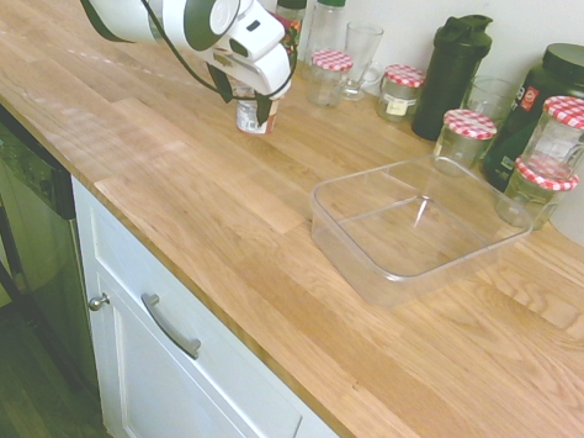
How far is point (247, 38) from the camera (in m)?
0.632
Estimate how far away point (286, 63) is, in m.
0.668
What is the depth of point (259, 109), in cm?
76.6
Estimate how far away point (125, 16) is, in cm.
55.9
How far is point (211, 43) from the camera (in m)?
0.566
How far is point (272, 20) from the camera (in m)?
0.646
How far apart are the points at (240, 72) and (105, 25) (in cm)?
21.2
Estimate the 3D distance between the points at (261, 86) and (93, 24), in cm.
24.4
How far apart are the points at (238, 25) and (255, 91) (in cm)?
12.3
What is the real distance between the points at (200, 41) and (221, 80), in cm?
25.4
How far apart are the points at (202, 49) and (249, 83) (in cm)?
15.9
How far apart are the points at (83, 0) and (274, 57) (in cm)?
25.0
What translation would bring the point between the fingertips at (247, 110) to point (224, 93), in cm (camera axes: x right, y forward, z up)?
-3.8, -0.1, 2.9
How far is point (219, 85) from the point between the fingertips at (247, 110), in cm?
6.2
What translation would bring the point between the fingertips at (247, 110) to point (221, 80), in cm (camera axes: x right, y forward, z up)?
-4.4, -2.5, 4.5
